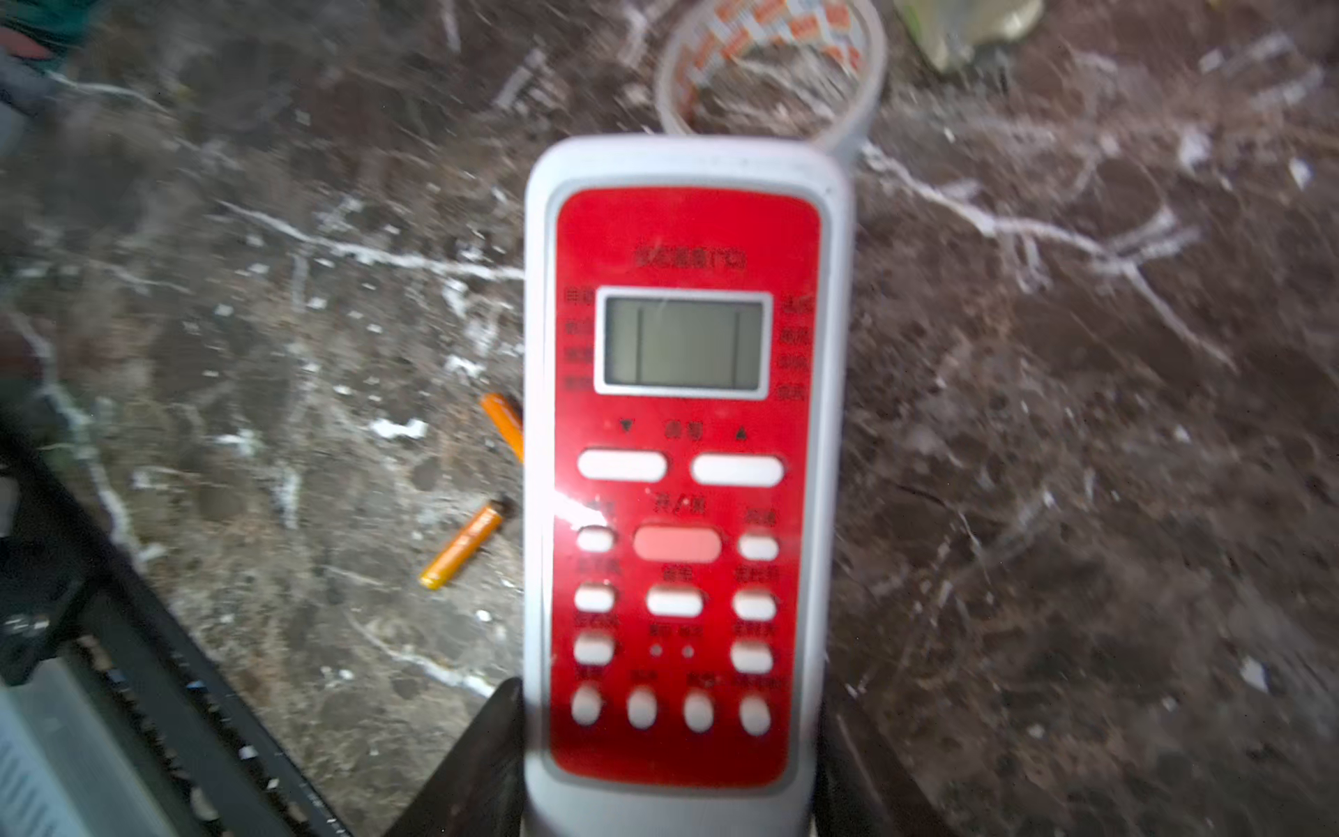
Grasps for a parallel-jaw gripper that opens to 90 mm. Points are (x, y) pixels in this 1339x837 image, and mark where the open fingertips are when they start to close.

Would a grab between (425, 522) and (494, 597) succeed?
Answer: Yes

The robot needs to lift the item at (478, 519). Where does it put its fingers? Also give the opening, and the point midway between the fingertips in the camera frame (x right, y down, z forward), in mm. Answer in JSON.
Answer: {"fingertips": [[449, 518], [488, 576]], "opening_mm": 32, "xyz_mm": [-86, 46, 205]}

